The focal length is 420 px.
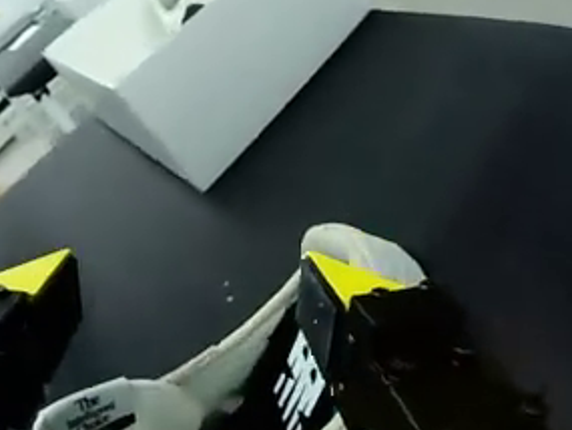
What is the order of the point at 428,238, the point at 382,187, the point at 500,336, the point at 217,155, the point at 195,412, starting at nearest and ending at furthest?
the point at 195,412
the point at 500,336
the point at 428,238
the point at 382,187
the point at 217,155

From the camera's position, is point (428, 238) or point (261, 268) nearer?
point (428, 238)

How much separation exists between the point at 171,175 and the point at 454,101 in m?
0.297

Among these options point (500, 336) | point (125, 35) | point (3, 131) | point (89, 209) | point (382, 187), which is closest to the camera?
point (500, 336)

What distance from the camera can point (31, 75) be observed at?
1.237m

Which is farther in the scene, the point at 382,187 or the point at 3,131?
the point at 3,131

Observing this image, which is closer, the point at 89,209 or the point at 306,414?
the point at 306,414

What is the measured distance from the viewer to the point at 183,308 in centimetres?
33.1

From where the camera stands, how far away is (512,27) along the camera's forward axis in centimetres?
34.7

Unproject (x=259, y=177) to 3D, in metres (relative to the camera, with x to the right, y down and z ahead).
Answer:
(-0.024, -0.034, 0.386)

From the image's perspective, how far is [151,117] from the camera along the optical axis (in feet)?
1.091

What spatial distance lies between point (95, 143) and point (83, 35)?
18.0 centimetres

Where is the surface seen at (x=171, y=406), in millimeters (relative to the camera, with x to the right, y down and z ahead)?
(-43, 85, 166)

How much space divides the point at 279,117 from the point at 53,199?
13.53 inches

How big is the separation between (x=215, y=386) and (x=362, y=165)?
0.697ft

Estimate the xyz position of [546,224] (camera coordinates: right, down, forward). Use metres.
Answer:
(0.171, 0.017, 0.241)

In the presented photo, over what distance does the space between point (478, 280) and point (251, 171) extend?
23.2 centimetres

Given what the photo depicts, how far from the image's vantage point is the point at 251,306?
30.7 centimetres

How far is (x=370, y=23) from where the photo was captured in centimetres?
45.7

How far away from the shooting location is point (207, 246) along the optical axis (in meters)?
0.364

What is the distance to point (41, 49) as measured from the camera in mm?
1335

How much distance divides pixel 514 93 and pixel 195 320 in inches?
12.21

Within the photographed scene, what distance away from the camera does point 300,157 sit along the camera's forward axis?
0.381 metres
